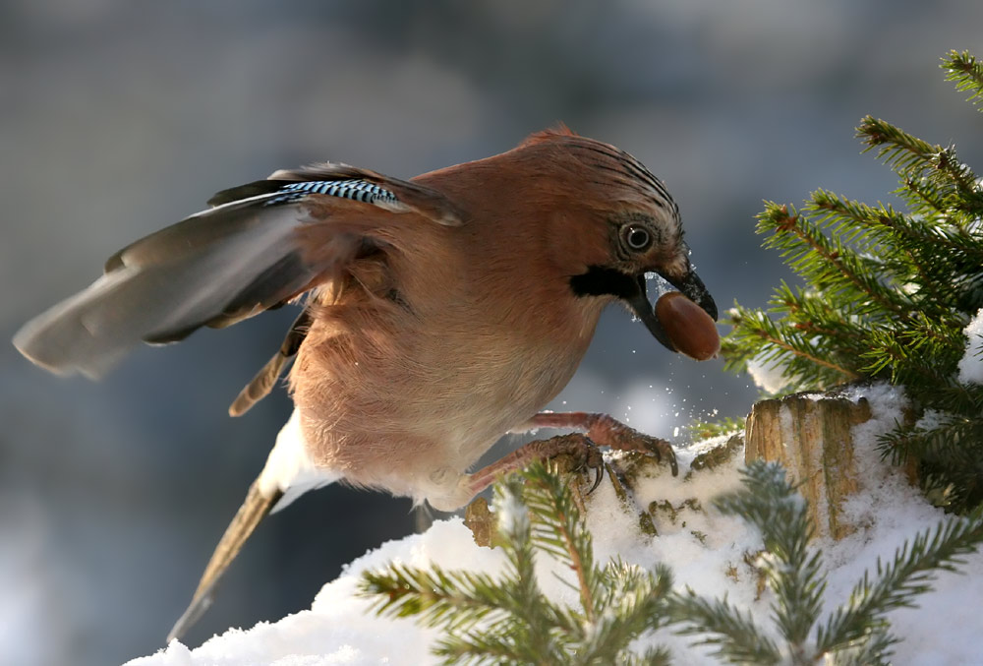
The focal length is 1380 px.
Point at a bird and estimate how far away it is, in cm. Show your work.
Location: (402, 312)
Edges: (33, 361), (692, 268)
Apparent span = sqrt((692 - 33)^2 + (361 - 268)^2) = 666 px
Physical span ≈ 23.2 cm
Distance from the camera = focal length * physical span / apparent span = 1380 * 23.2 / 666 = 48.1 cm
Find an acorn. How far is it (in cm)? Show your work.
Location: (687, 326)
Edges: (661, 296), (715, 356)
Apparent span = sqrt((715 - 661)^2 + (356 - 296)^2) = 81 px
Physical span ≈ 2.8 cm
Distance from the camera = focal length * physical span / apparent span = 1380 * 2.8 / 81 = 47.7 cm
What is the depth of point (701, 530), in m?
0.45
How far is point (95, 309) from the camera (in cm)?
40.0
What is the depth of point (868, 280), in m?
0.47
